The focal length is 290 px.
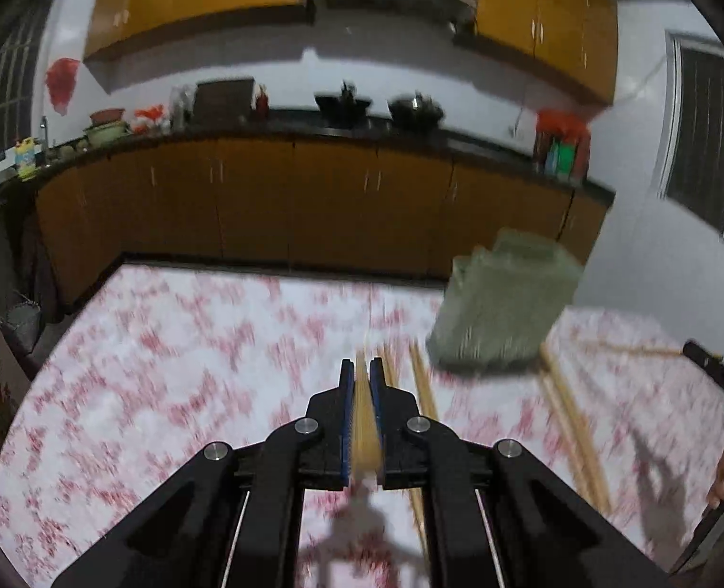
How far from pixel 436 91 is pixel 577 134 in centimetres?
103.2

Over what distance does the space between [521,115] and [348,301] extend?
2.071 metres

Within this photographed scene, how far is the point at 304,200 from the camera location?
4.423ft

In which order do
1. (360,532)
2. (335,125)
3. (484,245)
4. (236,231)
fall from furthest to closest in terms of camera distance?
(484,245), (236,231), (335,125), (360,532)

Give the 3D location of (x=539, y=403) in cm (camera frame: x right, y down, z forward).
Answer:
(20.3, 12.5, 27.5)

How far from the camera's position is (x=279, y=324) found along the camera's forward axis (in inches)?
12.89

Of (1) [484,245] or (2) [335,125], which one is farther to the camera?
(1) [484,245]

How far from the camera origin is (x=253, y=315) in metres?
0.334

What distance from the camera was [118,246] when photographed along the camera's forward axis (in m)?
1.339

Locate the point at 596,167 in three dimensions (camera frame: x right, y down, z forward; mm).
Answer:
(1656, -897, 1438)

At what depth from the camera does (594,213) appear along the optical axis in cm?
138.7

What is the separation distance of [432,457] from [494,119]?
84.78 inches

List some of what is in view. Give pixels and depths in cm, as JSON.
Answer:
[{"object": "green holder", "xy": [501, 309], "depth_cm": 25.2}, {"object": "flowered cloth", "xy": [173, 366], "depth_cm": 24.8}]

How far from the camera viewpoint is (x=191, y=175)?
3.982 feet

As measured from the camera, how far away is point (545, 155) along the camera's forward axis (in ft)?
5.179

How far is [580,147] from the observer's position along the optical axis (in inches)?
56.33

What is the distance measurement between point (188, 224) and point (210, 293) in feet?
4.293

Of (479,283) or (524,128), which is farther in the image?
(524,128)
